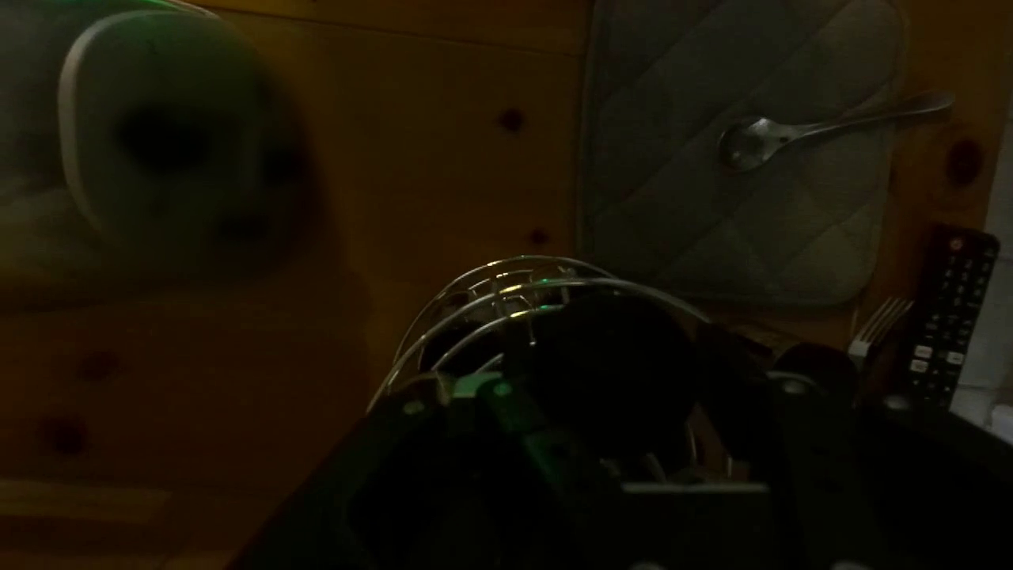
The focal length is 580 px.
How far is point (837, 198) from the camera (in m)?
0.386
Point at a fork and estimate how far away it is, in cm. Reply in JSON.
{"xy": [895, 307], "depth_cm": 39.3}
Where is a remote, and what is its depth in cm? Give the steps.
Position in the image: (961, 256)
Opposite edges: (913, 305), (974, 323)
Span in pixels = sqrt((974 - 913)^2 + (323 - 305)^2) = 64 px
Physical span: about 4.0 cm
Distance from the camera = focal length * physical span / span in pixels = 580 * 4.0 / 64 = 36.2 cm
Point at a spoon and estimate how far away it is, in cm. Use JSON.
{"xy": [757, 135], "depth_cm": 36.3}
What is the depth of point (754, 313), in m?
0.399
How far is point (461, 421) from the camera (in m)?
0.121
